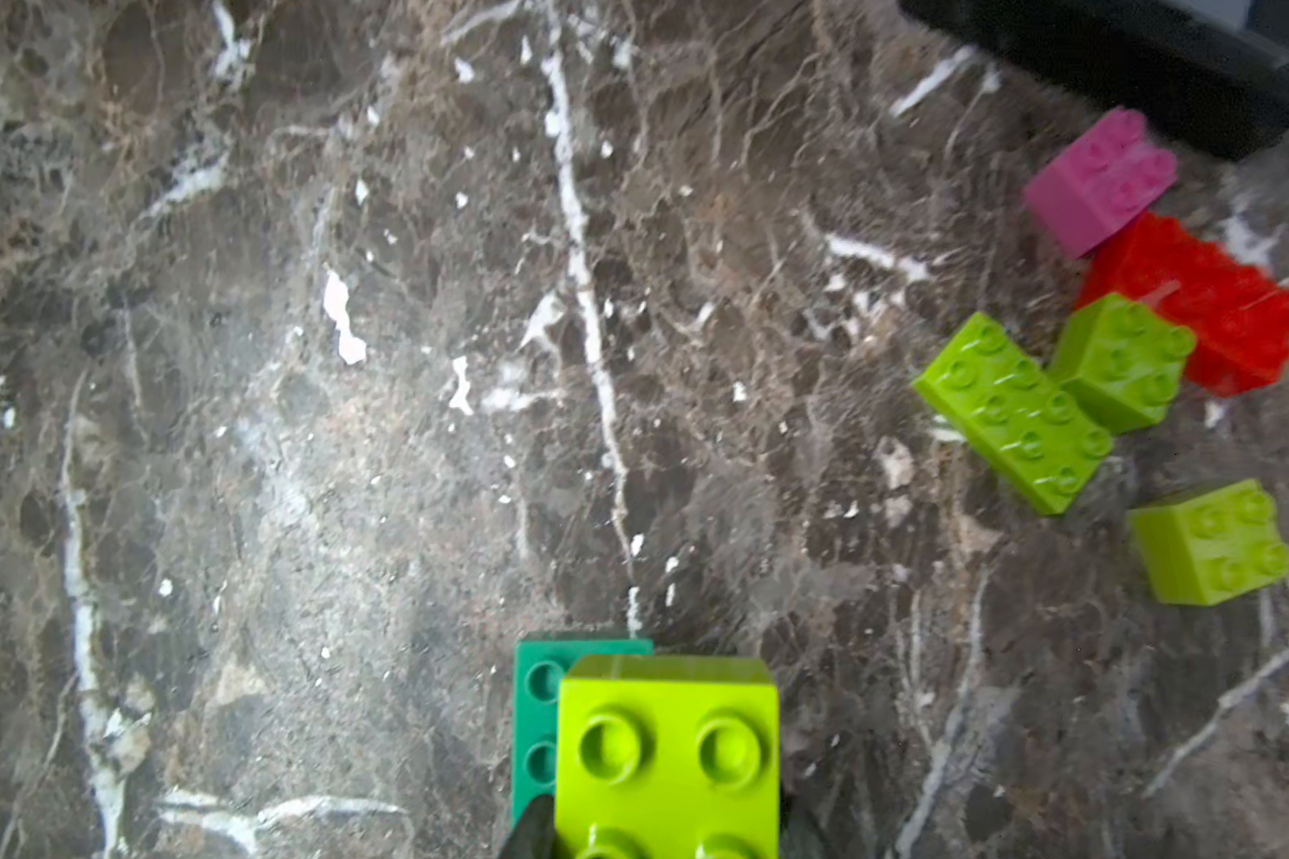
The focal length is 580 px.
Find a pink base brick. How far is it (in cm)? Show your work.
Location: (1109, 176)
Edge pixels: (1072, 144), (1132, 219)
Size in pixels = √((1132 − 1072)² + (219 − 144)²) = 96 px
True size ≈ 3.1 cm
Distance from the camera = focal length × true size ÷ size in pixels = 580 × 3.1 ÷ 96 = 18.7 cm
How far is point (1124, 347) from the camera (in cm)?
19.4
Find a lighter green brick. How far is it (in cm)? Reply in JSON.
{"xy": [1120, 360], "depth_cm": 19.2}
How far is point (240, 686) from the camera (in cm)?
18.1
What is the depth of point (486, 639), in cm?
18.8
